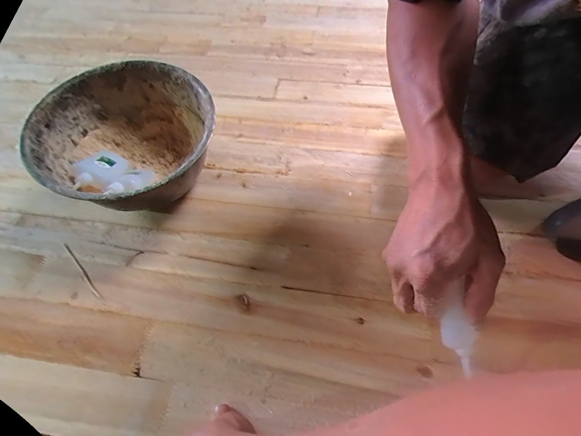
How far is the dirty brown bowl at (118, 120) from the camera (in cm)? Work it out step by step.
Opposite edges: (19, 134), (212, 134)
Physical span: about 26.5 cm
Span in pixels = 212 - 19 = 193 px
Focal length: about 310 px
Depth = focal length * physical span / span in pixels = 310 * 26.5 / 193 = 42.6 cm
